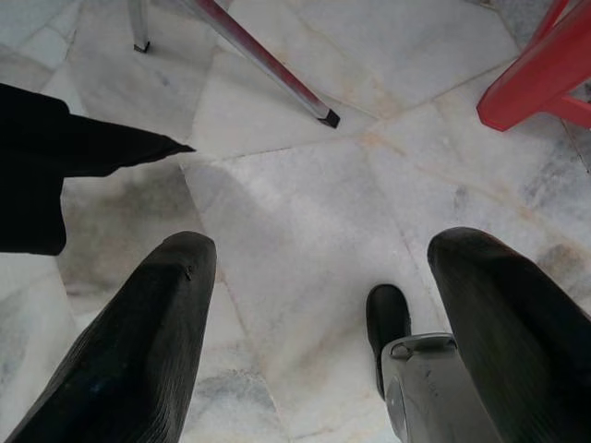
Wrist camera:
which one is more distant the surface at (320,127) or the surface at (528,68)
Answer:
the surface at (320,127)
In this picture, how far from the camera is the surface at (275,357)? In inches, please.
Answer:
25.5 in
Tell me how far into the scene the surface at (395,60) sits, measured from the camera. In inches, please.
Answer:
26.0 in
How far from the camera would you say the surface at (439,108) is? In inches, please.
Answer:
25.4 in
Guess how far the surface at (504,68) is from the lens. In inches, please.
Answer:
25.1 in
